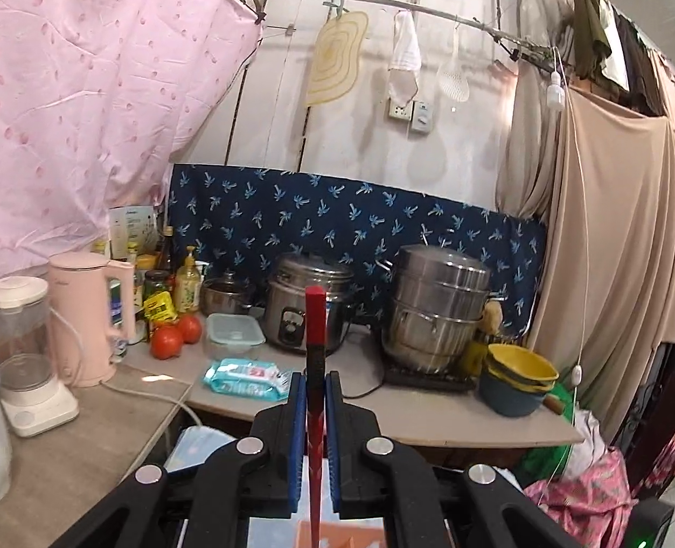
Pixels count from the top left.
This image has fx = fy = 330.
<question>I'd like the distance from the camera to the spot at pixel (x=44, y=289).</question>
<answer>~0.377 metres</answer>
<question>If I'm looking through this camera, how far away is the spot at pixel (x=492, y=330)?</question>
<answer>~0.973 metres</answer>
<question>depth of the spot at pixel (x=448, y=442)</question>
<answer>~0.643 metres</answer>
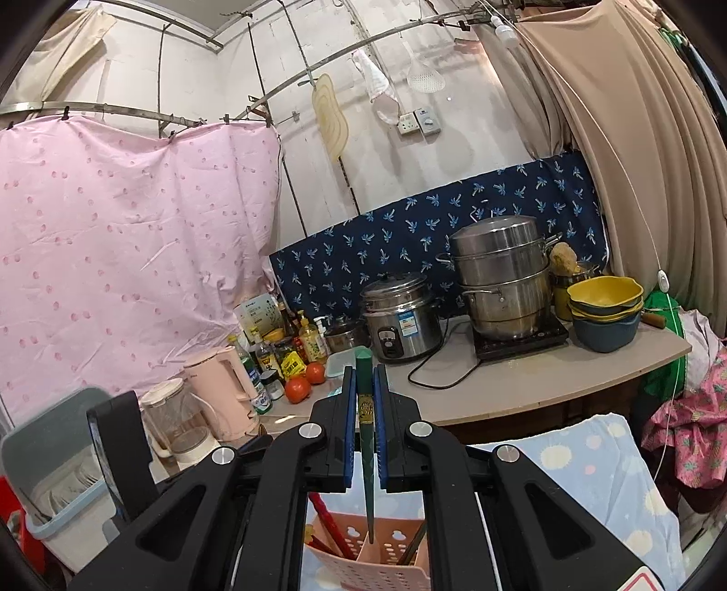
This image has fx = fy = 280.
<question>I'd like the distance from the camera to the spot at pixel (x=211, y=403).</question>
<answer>~0.636 metres</answer>
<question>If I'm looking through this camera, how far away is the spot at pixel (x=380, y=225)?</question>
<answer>~1.089 metres</answer>
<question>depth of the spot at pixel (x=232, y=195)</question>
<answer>~1.025 metres</answer>
